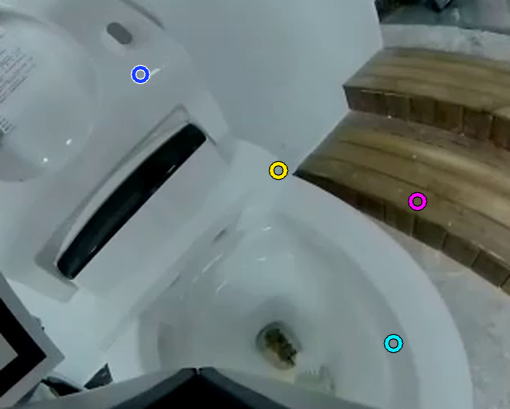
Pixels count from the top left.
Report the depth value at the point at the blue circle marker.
282 mm
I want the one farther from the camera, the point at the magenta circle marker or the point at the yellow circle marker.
the point at the magenta circle marker
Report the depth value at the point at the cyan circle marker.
214 mm
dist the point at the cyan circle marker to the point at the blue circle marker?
415 mm
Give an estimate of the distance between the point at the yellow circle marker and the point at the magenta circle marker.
433 mm
